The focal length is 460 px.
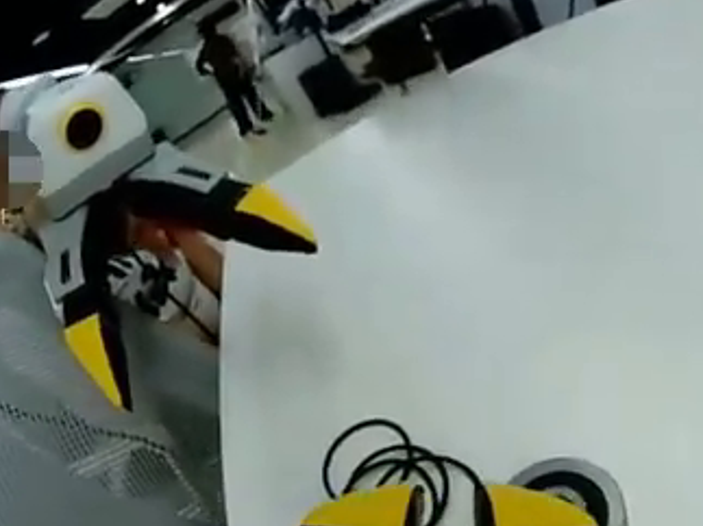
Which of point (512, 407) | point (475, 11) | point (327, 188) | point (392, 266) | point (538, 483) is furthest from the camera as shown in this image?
point (475, 11)

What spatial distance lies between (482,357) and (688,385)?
0.294 feet

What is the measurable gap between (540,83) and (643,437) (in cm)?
35.7

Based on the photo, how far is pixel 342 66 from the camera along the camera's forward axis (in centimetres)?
306.0

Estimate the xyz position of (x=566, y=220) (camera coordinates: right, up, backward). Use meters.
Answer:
(0.115, 0.023, -0.228)

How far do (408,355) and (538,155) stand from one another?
171 millimetres

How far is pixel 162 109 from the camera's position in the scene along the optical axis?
4021mm

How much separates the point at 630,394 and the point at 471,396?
65 mm

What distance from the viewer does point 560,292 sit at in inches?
7.66

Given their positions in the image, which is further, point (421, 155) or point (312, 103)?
point (312, 103)

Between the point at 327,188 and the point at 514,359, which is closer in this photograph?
the point at 514,359

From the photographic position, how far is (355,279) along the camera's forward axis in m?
0.29

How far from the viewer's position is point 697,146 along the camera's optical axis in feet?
0.69

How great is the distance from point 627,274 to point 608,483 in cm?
10.7

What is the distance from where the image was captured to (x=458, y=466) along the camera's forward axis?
158 millimetres

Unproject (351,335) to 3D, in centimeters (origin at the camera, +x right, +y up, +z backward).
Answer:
(-0.1, -4.0, -25.2)

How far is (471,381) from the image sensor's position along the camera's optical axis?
0.19m

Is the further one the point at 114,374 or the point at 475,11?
the point at 475,11

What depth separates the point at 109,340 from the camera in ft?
0.63

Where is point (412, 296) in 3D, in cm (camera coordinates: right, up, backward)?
(3.3, -1.8, -24.9)

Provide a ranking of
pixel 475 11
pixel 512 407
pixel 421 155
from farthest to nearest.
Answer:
pixel 475 11
pixel 421 155
pixel 512 407

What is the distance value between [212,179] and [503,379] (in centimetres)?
18.4

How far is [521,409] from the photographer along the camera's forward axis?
0.535ft
